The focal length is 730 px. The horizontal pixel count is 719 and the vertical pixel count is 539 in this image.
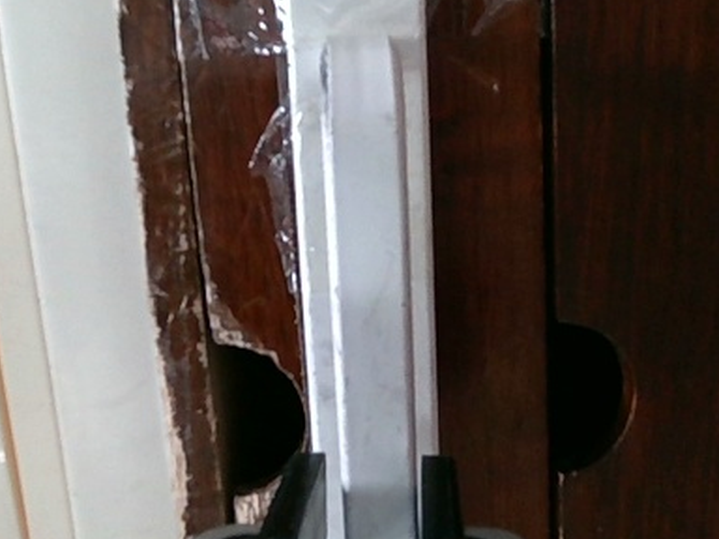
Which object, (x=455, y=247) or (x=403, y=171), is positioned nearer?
(x=403, y=171)

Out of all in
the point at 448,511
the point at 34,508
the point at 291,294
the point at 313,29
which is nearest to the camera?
the point at 448,511

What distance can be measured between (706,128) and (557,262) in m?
0.048

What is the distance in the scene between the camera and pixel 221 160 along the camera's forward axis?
0.551 feet

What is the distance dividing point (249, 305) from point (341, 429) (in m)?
0.039

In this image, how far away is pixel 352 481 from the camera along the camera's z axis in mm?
157

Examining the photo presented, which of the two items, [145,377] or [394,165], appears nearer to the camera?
[394,165]

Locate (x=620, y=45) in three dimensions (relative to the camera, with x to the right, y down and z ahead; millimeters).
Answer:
(61, -52, 162)

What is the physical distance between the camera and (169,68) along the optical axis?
0.163 meters

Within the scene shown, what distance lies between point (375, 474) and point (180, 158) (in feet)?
0.270

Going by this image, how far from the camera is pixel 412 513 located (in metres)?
0.158

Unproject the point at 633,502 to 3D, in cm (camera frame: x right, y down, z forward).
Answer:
(7.3, 6.2, 19.2)

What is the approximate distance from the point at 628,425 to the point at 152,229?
0.129 metres

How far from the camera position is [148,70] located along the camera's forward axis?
0.163 metres

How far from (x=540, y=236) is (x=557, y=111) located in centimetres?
3.0

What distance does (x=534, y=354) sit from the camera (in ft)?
0.592

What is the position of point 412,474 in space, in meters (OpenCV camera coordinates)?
(0.012, 0.044, 0.157)

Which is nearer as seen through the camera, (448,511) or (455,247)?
(448,511)

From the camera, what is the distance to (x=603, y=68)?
0.163m

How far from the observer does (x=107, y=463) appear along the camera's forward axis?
0.197 meters

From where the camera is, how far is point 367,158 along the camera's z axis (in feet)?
0.473

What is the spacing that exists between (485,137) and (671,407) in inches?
3.41

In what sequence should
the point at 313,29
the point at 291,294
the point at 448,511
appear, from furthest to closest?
the point at 291,294 → the point at 313,29 → the point at 448,511
